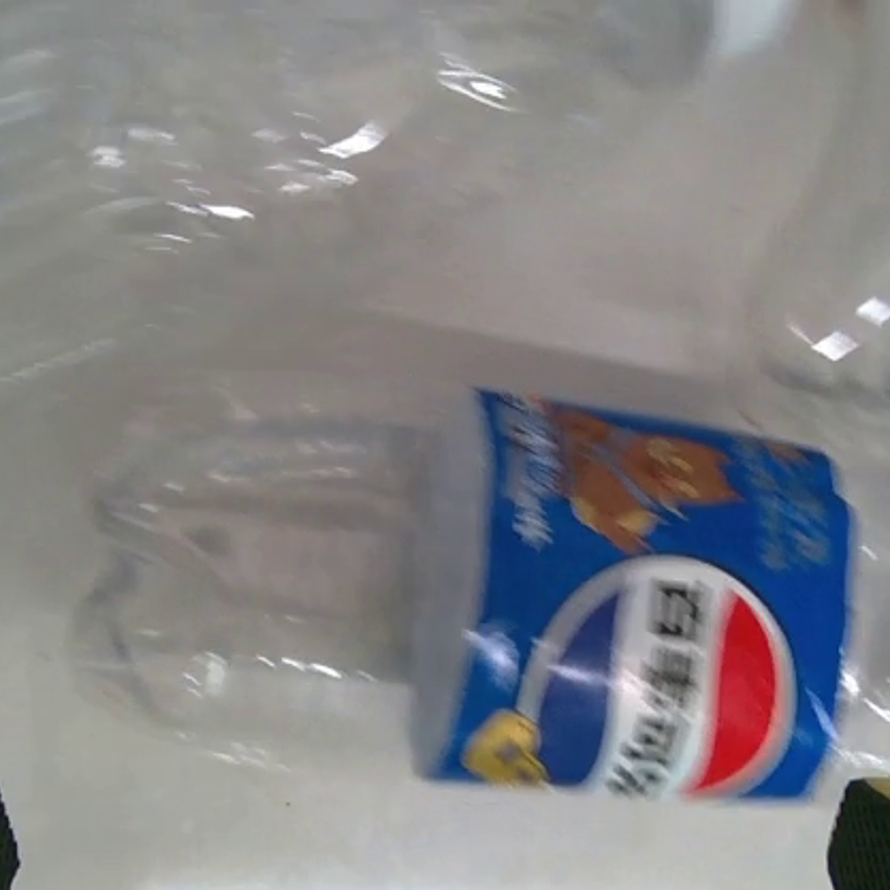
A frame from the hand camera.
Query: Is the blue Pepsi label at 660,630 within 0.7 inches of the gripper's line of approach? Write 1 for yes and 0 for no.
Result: 0
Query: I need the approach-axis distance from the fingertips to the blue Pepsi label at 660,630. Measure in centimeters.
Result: 5.1
